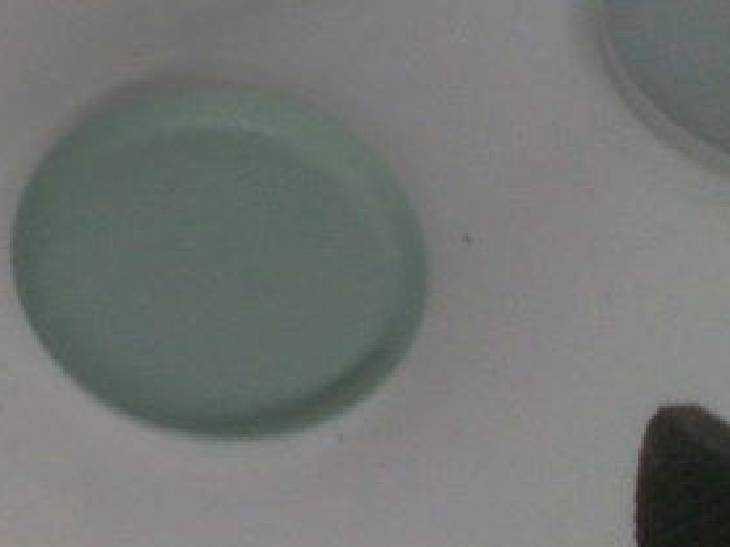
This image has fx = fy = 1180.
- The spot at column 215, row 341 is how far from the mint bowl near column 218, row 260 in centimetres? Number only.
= 4.2
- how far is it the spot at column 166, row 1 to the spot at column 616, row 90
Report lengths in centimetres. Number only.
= 24.2
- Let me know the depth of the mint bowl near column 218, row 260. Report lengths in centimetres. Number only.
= 53.2
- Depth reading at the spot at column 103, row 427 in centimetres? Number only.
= 48.9
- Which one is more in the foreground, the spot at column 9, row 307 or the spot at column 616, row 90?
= spot at column 9, row 307
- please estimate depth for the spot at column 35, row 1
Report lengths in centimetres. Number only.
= 60.8
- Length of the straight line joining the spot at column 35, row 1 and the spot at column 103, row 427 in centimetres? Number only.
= 24.9
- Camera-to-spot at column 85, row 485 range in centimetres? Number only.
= 47.6
